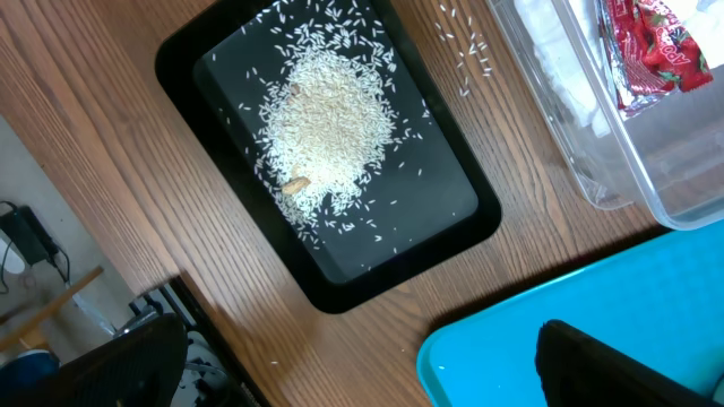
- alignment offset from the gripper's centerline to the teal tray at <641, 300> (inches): right: 11 and down: 6
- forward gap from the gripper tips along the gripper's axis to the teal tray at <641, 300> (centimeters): 20
